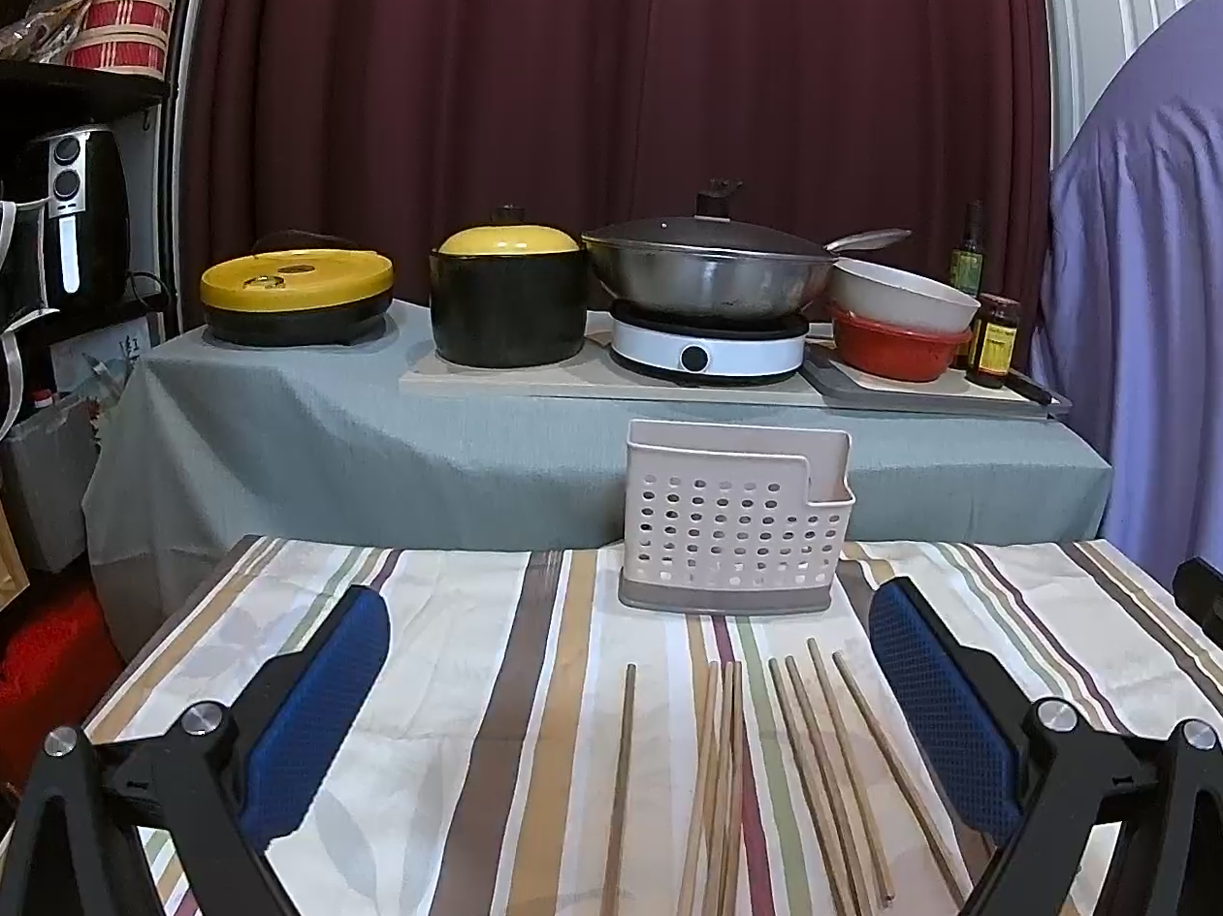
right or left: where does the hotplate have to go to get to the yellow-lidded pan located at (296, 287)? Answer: left
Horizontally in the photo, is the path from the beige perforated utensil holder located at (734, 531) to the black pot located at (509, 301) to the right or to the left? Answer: left
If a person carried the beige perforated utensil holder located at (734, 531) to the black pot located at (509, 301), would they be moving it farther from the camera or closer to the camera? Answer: farther
